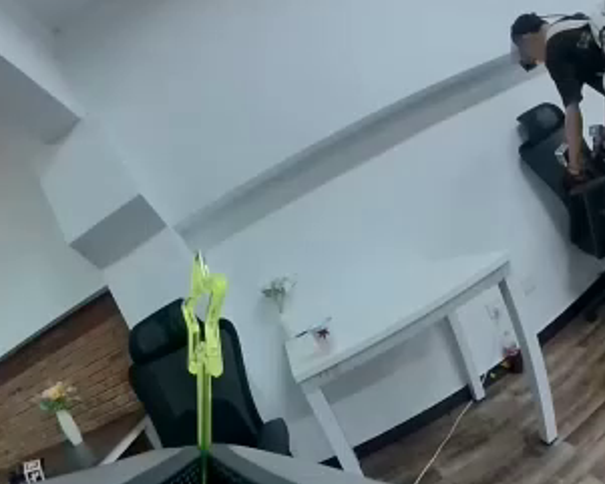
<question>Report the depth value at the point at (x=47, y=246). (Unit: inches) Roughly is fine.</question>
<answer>Close to 49 in.</answer>
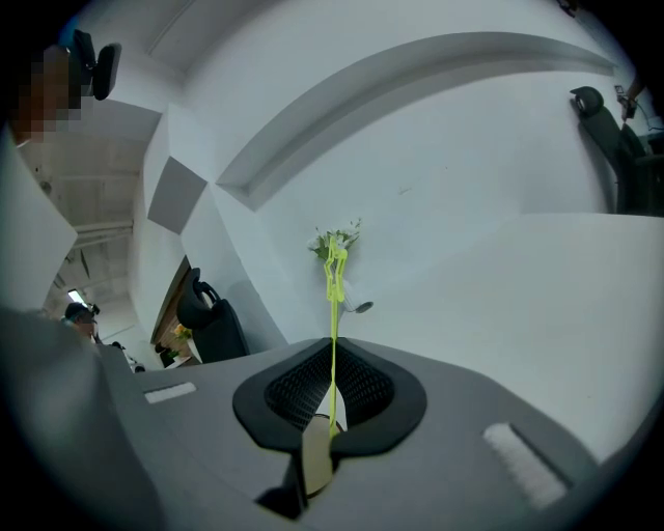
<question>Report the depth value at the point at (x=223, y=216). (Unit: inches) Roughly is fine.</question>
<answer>Close to 20 in.</answer>
